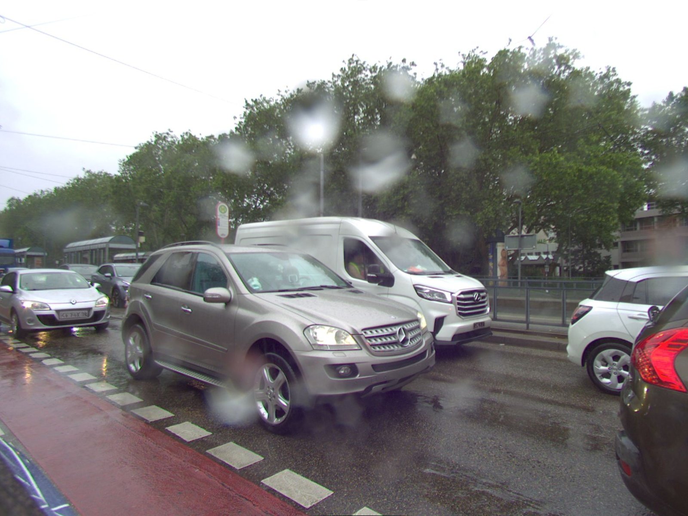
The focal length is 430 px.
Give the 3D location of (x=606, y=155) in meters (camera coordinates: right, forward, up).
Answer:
(18.66, 29.58, 7.08)

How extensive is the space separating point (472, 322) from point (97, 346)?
23.0 ft

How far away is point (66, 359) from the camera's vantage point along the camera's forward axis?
9.45 m

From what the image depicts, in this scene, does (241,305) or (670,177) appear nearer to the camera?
(241,305)

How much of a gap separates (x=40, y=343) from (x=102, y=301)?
62.1 inches

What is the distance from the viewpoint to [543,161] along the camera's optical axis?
30.5 meters

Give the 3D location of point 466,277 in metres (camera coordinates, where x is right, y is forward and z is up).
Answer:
(2.15, 7.44, -0.33)

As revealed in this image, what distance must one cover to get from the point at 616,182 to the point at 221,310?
30.2 m

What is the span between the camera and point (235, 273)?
15.0 feet

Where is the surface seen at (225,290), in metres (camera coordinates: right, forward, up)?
(-1.19, 4.41, -0.32)

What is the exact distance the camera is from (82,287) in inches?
383

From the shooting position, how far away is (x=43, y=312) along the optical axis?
30.2ft

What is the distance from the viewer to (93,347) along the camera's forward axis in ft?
27.7

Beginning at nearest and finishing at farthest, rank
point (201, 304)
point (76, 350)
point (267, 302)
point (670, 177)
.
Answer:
point (267, 302) < point (201, 304) < point (76, 350) < point (670, 177)

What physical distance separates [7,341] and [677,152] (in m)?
50.1

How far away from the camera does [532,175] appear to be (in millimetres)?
31610

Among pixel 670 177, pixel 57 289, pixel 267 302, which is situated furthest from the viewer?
pixel 670 177

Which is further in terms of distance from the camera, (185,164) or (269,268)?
(185,164)

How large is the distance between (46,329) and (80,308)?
2.27 ft

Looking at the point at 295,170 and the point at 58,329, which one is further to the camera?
the point at 295,170

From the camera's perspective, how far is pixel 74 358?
31.2 ft

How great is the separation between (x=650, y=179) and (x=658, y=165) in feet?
4.59

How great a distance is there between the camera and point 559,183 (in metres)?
28.7
